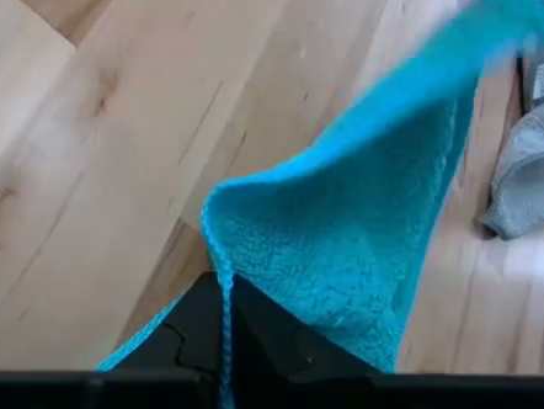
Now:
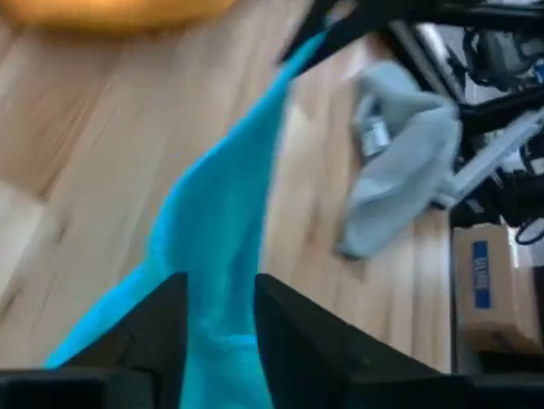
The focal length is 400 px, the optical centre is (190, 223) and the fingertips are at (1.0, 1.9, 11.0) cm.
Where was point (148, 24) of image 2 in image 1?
out of view
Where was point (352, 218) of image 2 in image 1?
[507, 181]
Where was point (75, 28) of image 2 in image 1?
out of view
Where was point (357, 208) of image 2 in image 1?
[517, 168]
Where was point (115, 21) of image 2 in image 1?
out of view
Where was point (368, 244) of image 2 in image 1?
[523, 219]
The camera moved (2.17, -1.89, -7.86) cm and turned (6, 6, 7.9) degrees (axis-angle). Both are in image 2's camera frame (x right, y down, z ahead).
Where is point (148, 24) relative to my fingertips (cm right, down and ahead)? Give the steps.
Match in image 1: out of view, so can't triangulate
Depth by eye: about 21.9 cm
Right of the camera = (x - centre x) * depth / focal length = (148 - 190) * 21.9 / 400 = -2.3 cm
Down from the camera = (y - centre y) * depth / focal length = (24 - 223) * 21.9 / 400 = -10.9 cm
From the fingertips = (right, down, depth) - fingertips = (-2.3, -10.9, 21.9) - (1.0, 1.9, 11.0) = (-3.3, -12.8, 10.9) cm
Between the fingers? no
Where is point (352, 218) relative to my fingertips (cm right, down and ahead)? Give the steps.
Match in image 1: (507, 181)
Lens distortion: small
Without the rotation = (507, 181) rotated by (-6, -6, -7.9) degrees = (436, 188)
Parallax in x = 436 - 352 = 84 px
Pixels from centre = 436 - 190 = 246 px
Depth = (focal length * move right - pixels from centre * move ahead) / parallax = (400 * 2.17 - 246 * (-7.86)) / 84 = (868 - (-1933.56)) / 84 = 2801.56 / 84 = 33.4 cm
Right of the camera = (x - centre x) * depth / focal length = (352 - 190) * 33.4 / 400 = 13.5 cm
Down from the camera = (y - centre y) * depth / focal length = (218 - 223) * 33.4 / 400 = -0.4 cm
From the fingertips = (right, down, depth) - fingertips = (13.5, -0.4, 33.4) - (1.0, 1.9, 11.0) = (12.5, -2.3, 22.4) cm
Between the fingers? no
